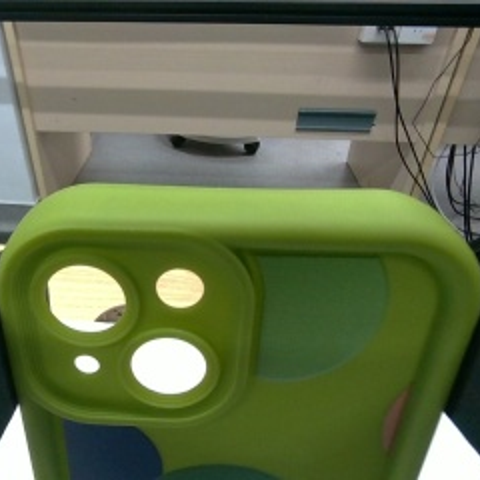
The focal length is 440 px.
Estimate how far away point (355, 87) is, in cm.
115.7
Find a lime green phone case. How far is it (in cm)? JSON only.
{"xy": [325, 327], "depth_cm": 8.1}
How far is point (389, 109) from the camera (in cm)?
118.1
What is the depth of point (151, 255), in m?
0.075
